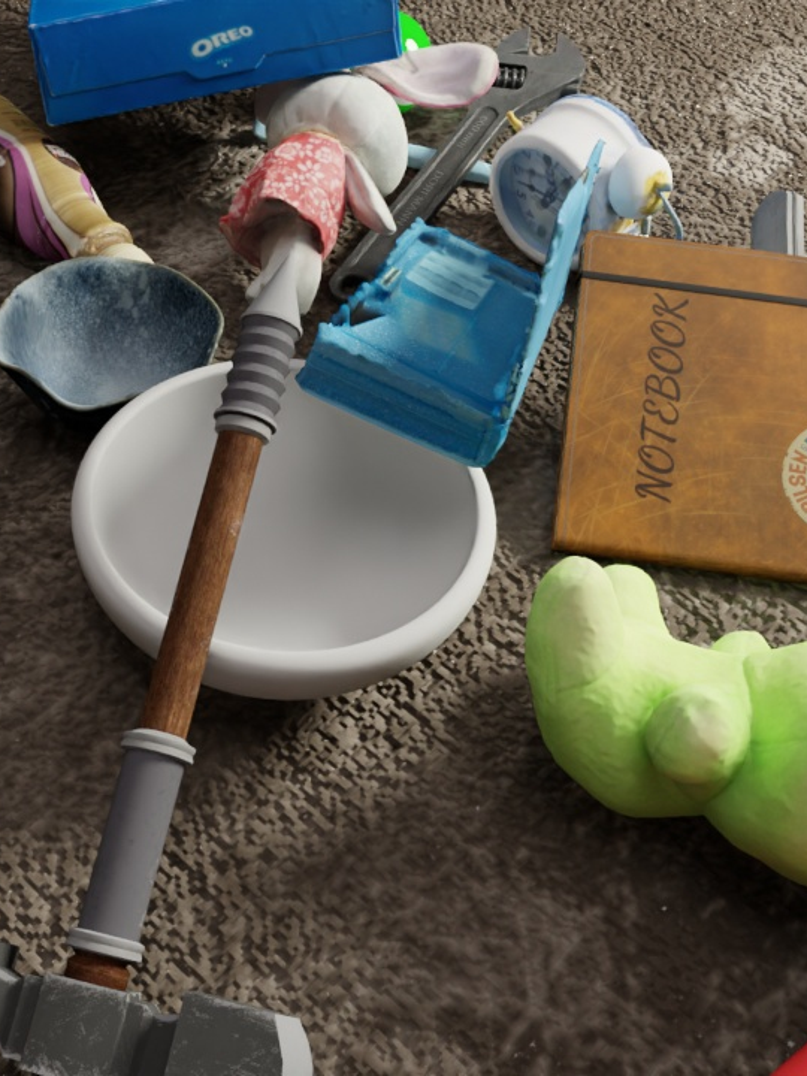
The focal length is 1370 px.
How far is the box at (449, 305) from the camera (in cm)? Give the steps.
Edge pixels: (600, 143), (463, 463)
True size ≈ 16.0 cm
Size in the image = √((600 - 463)² + (463 - 143)²) = 348 px
Distance from the camera = focal length × true size / size in the image = 1370 × 16.0 / 348 = 63.0 cm
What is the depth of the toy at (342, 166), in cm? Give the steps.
Edge pixels: (435, 45), (258, 312)
True size ≈ 17.6 cm
Size in the image = √((435 - 258)² + (312 - 45)²) = 320 px
Distance from the camera = focal length × true size / size in the image = 1370 × 17.6 / 320 = 75.4 cm
